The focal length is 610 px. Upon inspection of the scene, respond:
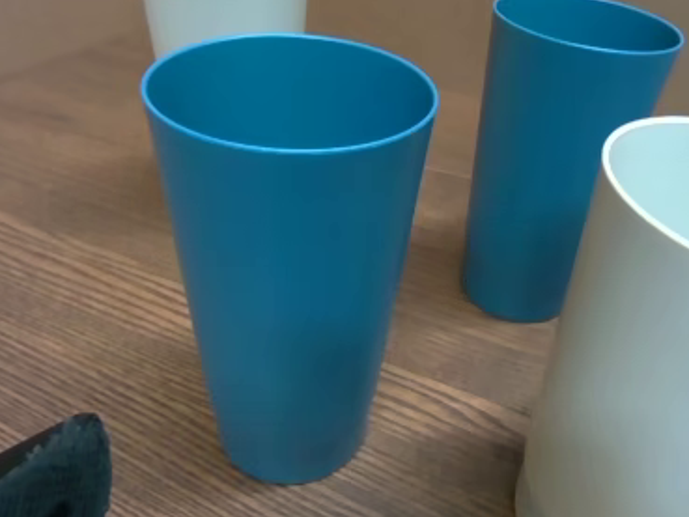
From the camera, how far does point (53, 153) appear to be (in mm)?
476

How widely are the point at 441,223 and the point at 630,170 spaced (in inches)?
9.33

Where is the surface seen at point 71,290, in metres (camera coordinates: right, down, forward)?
(-0.151, 0.017, 0.358)

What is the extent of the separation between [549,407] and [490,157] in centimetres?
14.4

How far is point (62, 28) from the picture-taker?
1.997 ft

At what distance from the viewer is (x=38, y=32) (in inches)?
23.19

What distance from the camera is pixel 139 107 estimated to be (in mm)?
544

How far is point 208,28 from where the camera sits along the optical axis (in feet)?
1.012

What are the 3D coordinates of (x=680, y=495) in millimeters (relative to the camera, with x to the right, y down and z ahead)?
(102, 72, 176)

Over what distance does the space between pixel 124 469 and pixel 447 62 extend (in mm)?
478

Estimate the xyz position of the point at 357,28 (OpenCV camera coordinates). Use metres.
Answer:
(0.015, -0.240, 0.626)

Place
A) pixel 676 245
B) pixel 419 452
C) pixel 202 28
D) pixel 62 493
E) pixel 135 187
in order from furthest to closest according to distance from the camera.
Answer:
pixel 135 187, pixel 202 28, pixel 419 452, pixel 676 245, pixel 62 493

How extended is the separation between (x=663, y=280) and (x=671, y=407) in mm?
40

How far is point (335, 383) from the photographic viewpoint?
227 mm

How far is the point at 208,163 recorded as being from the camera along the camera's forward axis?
0.164 metres

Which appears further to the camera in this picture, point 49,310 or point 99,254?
point 99,254

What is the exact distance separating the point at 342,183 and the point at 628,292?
0.082 m

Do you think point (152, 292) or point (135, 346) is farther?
point (152, 292)

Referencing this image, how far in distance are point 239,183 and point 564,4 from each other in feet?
0.754

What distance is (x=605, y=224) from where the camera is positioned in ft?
0.517

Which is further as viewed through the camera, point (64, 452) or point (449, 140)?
point (449, 140)

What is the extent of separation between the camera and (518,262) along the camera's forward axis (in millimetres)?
321

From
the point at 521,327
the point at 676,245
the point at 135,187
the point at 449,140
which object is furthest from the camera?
the point at 449,140
